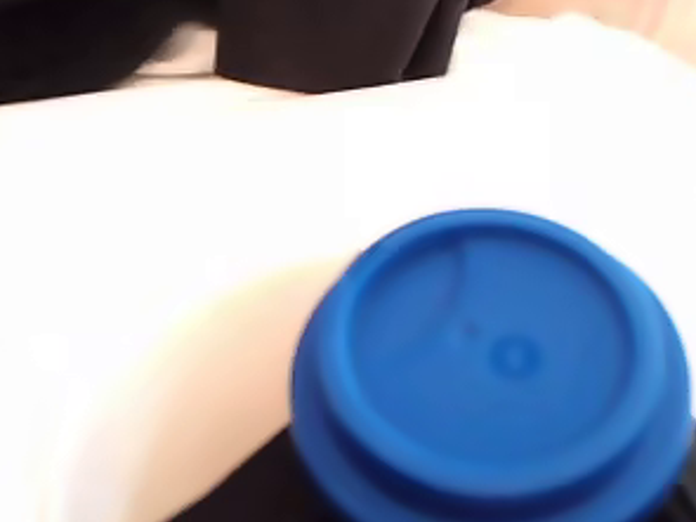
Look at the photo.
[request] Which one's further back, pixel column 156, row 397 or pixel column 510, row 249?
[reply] Pixel column 156, row 397, by depth.
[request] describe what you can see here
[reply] a round blue lid or cup-like object with a raised rim fills much of the lower right. it's in front of a bright white surface, with dark shapes along the top edge and more dark areas at the bottom.
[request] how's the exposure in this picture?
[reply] it's overexposed, with the pale surface mostly washed out.
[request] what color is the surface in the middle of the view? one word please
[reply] white
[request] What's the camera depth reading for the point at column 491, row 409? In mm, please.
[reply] It's roughly 83 mm from the lens.
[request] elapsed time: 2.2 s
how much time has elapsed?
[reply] 2.2 seconds
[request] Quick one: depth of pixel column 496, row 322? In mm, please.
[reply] Pixel column 496, row 322 sits about 88 mm away.
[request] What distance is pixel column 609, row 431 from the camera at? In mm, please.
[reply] Estimated at 79 mm.
